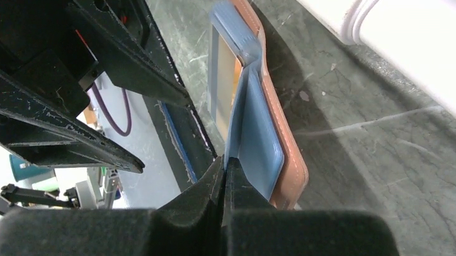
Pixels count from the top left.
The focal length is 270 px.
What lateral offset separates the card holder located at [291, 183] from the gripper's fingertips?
right: 29 mm
